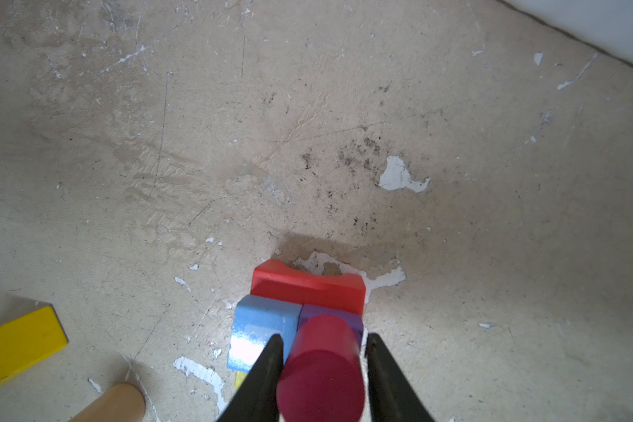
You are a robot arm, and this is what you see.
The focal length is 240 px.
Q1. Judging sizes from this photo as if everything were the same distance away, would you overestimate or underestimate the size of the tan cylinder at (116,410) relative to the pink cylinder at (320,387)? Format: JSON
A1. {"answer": "underestimate"}

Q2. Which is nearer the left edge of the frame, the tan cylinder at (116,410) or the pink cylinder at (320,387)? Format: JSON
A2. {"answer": "the tan cylinder"}

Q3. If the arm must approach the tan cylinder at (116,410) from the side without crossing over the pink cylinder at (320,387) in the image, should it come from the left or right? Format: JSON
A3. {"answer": "left"}

